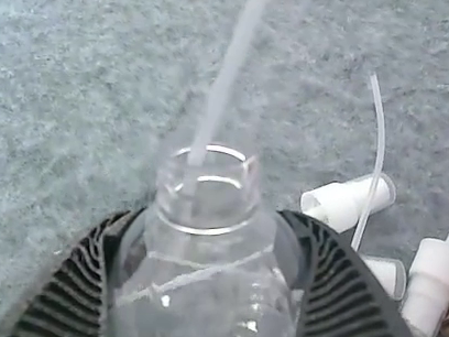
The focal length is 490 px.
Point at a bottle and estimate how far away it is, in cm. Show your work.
Position in the image: (201, 317)
Edges: (112, 272), (299, 272)
Size in pixels = 299 - 112 = 187 px
Real size ≈ 4.2 cm
Distance from the camera = focal length · real size / size in pixels = 490 · 4.2 / 187 = 11.0 cm
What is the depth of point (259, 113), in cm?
28.7
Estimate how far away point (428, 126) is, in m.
0.29
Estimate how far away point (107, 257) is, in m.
0.11
